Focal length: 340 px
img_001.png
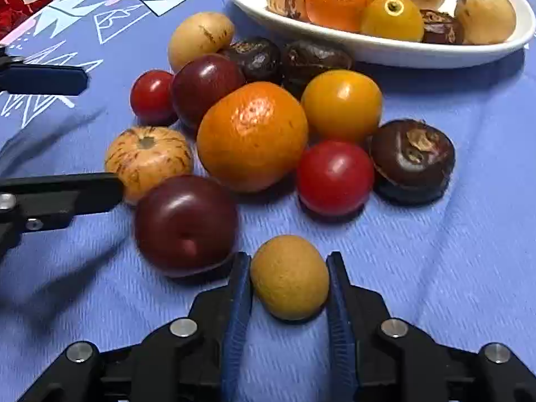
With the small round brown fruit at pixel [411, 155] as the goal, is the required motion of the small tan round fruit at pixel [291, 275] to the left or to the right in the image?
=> right
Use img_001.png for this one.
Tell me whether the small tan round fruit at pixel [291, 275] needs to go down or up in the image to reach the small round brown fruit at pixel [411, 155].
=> up
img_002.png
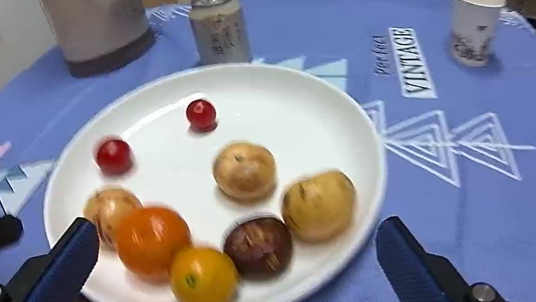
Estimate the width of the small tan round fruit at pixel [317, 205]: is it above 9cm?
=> No
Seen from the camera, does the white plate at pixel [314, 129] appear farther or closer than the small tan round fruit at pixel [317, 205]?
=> farther
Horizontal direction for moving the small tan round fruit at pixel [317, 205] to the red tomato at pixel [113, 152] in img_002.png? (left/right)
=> left
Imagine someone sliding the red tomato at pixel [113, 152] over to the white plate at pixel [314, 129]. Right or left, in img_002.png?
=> right
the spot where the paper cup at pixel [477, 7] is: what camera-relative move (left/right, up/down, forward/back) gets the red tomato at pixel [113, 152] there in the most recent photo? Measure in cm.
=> right by 36.3, up by 15.0, forward by 1.0
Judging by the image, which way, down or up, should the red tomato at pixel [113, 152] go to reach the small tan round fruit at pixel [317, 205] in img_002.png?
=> down
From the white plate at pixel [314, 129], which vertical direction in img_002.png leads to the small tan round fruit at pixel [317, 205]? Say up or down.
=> down
